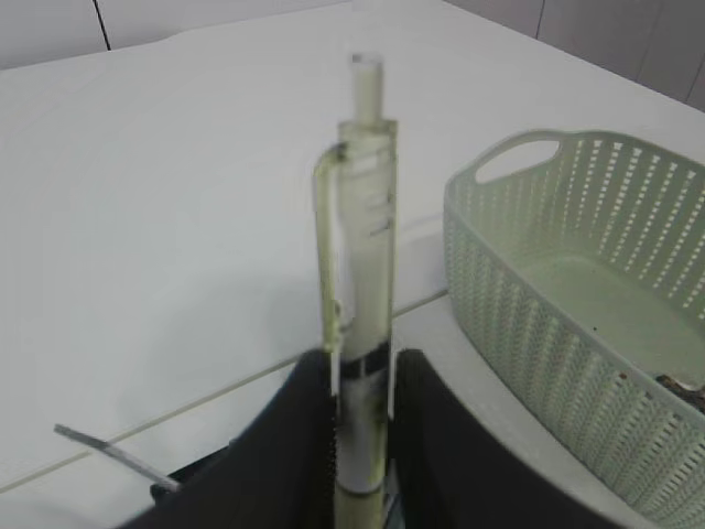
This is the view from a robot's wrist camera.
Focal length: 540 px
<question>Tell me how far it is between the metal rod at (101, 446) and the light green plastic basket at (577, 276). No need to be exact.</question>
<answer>313mm</answer>
